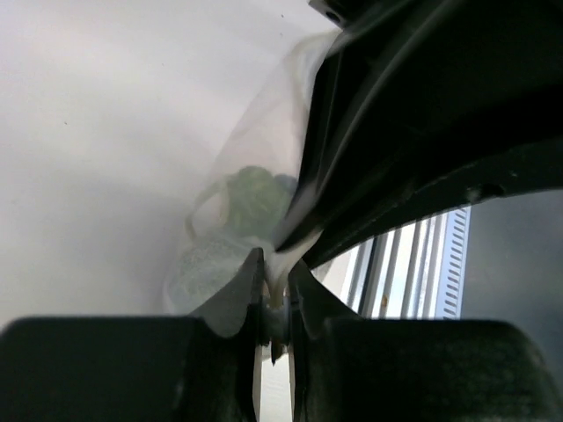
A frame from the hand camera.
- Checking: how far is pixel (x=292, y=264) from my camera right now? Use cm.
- ~12.7cm
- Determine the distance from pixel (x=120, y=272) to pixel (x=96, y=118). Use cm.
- ~17.3cm
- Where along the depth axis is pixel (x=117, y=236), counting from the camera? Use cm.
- ~34.4cm
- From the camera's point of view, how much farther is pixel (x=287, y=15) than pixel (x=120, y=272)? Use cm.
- ~17.8cm
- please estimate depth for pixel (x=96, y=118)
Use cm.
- ~37.2cm
